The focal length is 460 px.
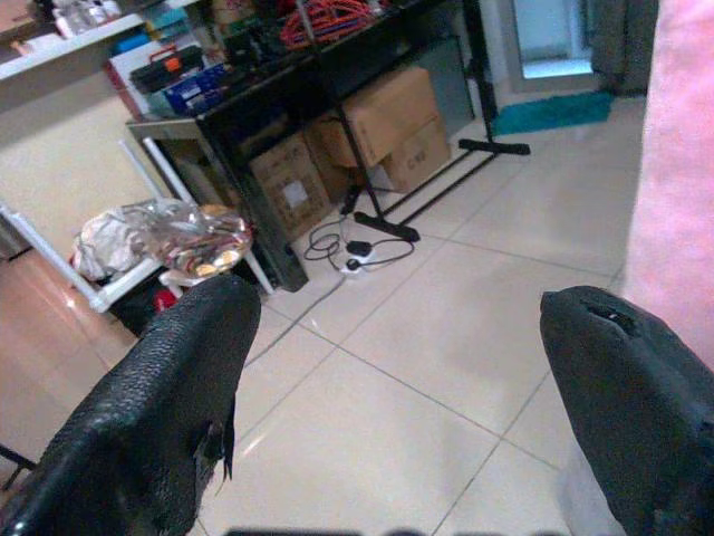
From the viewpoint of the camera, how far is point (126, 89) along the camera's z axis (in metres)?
1.65

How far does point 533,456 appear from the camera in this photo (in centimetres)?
93.6

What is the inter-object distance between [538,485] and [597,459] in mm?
956

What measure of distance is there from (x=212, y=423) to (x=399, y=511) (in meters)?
1.00

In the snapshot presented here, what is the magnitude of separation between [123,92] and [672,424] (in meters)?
1.98

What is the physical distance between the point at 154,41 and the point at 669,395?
1.93 metres

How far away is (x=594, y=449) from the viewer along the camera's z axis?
79 millimetres

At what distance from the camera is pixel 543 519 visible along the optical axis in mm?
849

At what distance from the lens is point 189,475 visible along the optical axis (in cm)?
6.6

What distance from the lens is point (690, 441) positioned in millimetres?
61

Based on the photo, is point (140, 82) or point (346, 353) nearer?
point (346, 353)

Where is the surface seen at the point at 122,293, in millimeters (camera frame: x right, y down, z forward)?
(-857, 93, 1601)

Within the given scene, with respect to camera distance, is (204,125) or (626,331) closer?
(626,331)

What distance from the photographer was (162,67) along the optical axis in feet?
5.18

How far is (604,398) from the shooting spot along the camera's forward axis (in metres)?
0.08

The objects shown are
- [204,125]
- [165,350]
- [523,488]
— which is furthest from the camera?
[204,125]

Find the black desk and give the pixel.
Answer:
(325, 78)

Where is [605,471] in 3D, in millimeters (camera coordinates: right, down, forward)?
(40, 34, 75)
